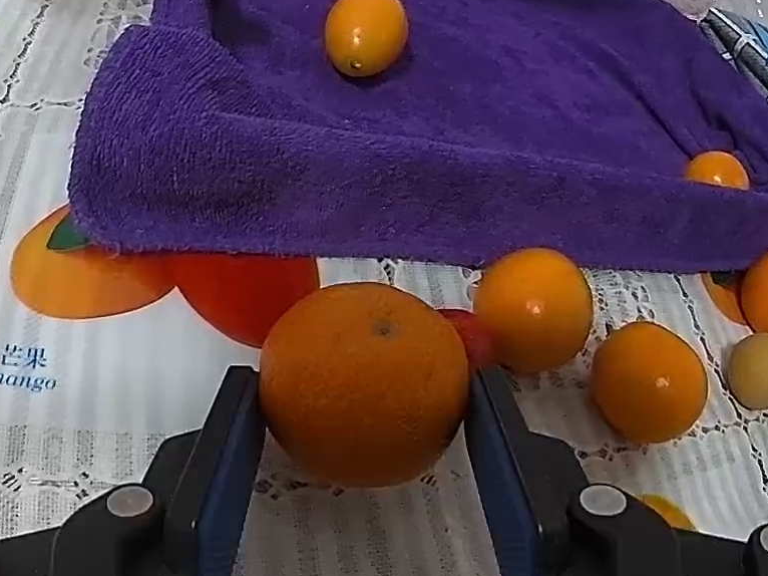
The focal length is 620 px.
Compare the depth of the red fruit at <482, 338> and the large orange at <365, 374>; which is closer to the camera?
The large orange
Estimate the camera's range to the purple towel at <543, 107>. Don't use digits.
Eleven inches
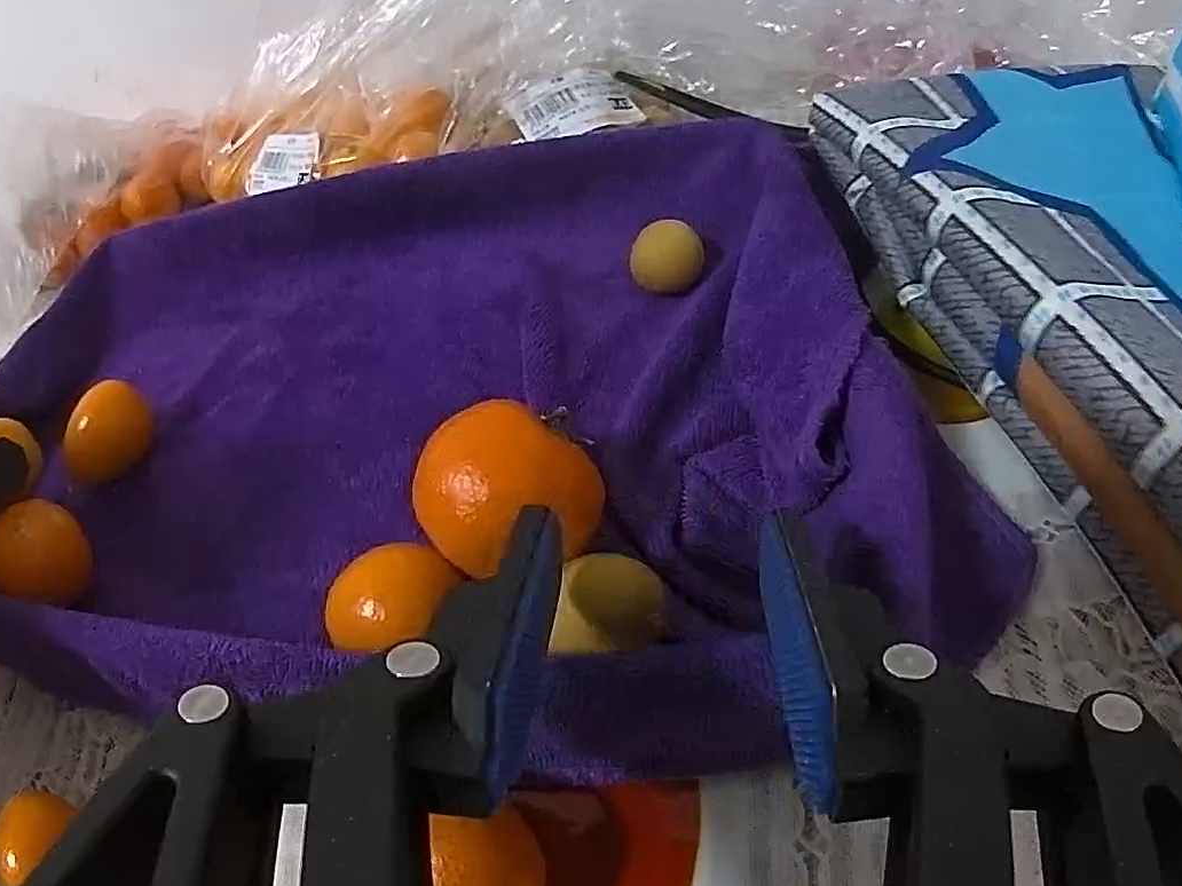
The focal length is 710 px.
Estimate the camera's range to the small yellow fruit at <669, 254>. Don't use digits.
Nine inches
